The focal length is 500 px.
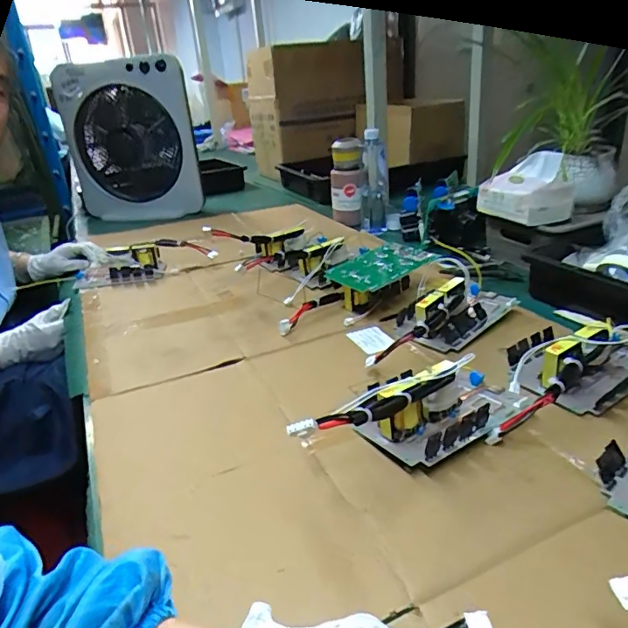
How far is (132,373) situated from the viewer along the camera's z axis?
0.674 meters

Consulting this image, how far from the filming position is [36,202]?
1.713m

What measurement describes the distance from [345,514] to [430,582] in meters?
0.087

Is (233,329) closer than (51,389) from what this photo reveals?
Yes

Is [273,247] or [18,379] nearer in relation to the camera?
[18,379]

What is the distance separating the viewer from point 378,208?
1.247 m

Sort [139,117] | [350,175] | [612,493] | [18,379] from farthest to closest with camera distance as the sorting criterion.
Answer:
[139,117], [350,175], [18,379], [612,493]

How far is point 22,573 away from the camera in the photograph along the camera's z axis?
311 millimetres

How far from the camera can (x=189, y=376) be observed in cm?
66.2

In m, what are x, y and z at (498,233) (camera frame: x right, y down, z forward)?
(0.357, -0.156, 0.962)

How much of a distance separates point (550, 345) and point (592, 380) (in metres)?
0.064

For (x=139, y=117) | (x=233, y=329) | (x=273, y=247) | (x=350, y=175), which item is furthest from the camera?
(x=139, y=117)

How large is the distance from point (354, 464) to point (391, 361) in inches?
7.66

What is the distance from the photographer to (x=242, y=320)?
32.10 inches

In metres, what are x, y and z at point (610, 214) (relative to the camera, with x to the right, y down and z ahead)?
(0.489, -0.164, 0.824)

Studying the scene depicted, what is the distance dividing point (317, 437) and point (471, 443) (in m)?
0.154

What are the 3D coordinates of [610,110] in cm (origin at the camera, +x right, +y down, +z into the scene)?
(58.4, -40.1, 98.4)

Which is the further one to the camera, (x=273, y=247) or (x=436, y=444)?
(x=273, y=247)

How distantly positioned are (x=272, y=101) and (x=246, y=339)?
4.688 feet

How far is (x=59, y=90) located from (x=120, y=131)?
26.4 centimetres

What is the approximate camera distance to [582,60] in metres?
1.021

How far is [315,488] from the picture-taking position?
0.463 m

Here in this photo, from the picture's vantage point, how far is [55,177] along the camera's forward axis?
1.803 metres
